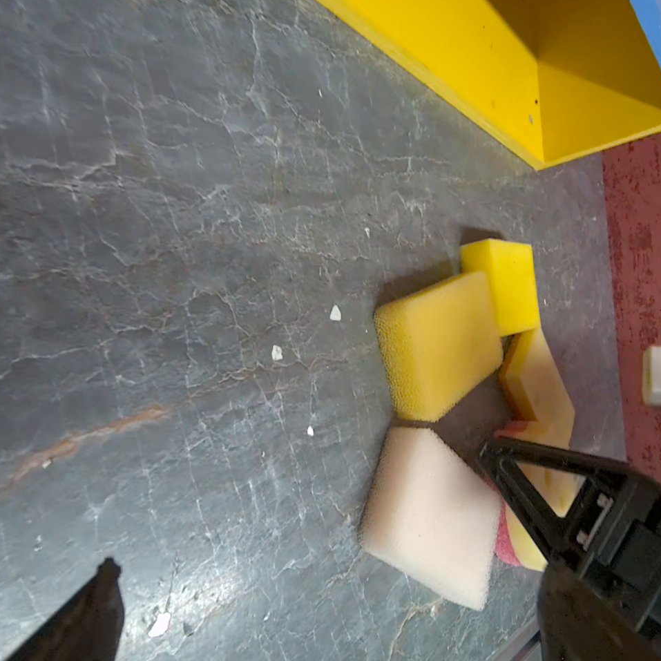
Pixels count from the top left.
<question>Camera-to-yellow sponge @ (439, 336) range?
A. 29.2 cm
B. 14.0 cm
C. 127.4 cm
D. 61.1 cm</question>
<answer>A. 29.2 cm</answer>
<question>width check, the yellow sponge @ (439, 336) vs 4 cm: is it wider
A. Yes
B. No</question>
<answer>A. Yes</answer>
